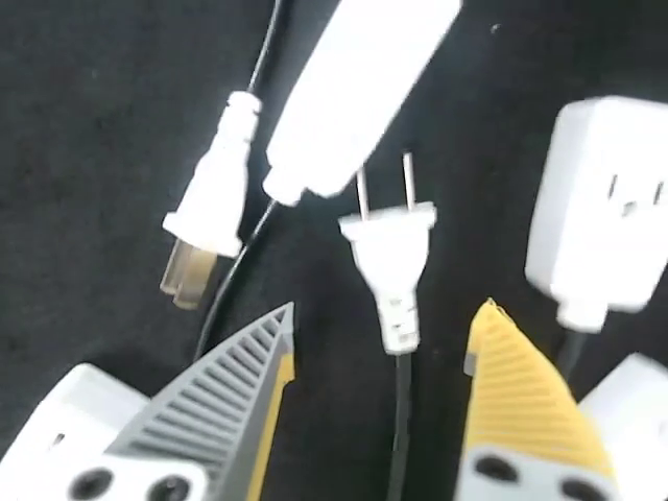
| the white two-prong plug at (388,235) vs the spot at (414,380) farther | The spot at (414,380). |
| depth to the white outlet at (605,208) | 11 cm. |
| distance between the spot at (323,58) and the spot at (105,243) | 7 cm. |
